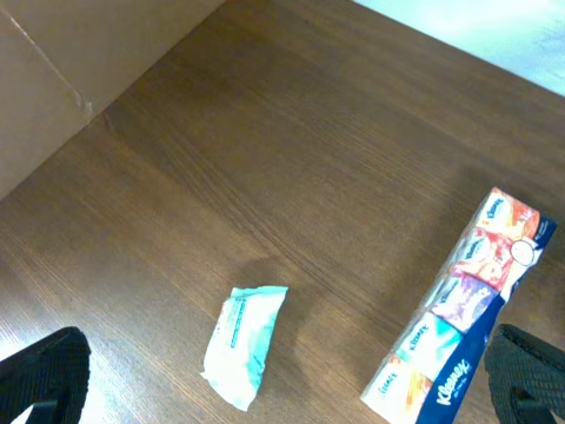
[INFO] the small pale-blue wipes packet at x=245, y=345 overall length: 11.4 cm
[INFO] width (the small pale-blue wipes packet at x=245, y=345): 6.1 cm
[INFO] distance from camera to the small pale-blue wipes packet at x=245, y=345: 38.7 cm
